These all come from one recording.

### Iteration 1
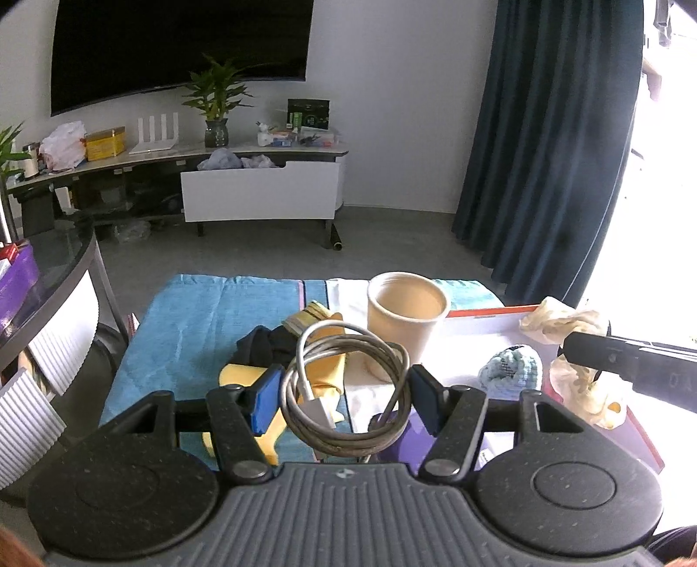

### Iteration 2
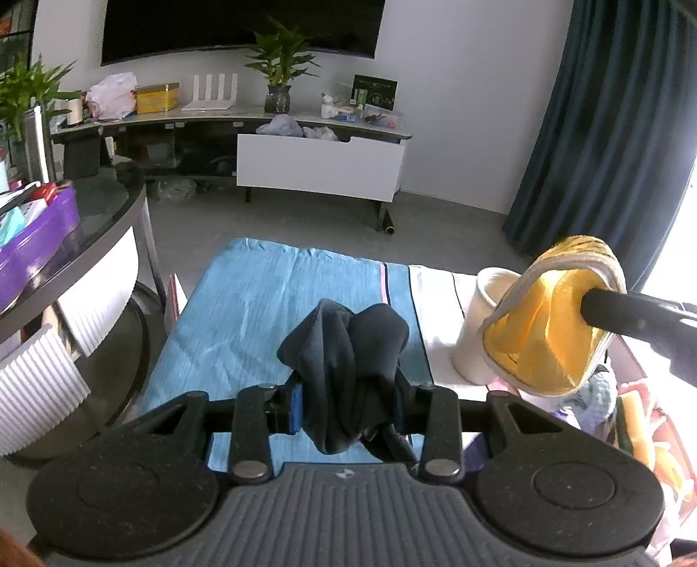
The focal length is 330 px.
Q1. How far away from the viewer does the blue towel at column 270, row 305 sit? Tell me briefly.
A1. Estimated at 33.0 cm.

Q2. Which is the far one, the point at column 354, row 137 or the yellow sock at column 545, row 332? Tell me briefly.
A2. The point at column 354, row 137 is deeper.

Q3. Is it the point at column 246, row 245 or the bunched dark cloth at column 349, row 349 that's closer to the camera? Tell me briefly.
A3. That would be the bunched dark cloth at column 349, row 349.

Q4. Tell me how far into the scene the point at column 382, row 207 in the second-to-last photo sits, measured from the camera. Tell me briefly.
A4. 154.1 cm from the camera.

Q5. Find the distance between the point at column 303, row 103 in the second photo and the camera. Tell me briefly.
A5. Around 114.2 cm.

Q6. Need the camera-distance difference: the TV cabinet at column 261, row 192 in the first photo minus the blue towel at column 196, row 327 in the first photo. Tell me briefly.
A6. Roughly 63.1 cm.

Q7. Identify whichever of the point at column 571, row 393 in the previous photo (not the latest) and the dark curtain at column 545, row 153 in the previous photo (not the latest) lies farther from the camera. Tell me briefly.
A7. That's the dark curtain at column 545, row 153 in the previous photo (not the latest).

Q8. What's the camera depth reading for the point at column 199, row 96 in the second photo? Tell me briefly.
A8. Around 104.6 cm.

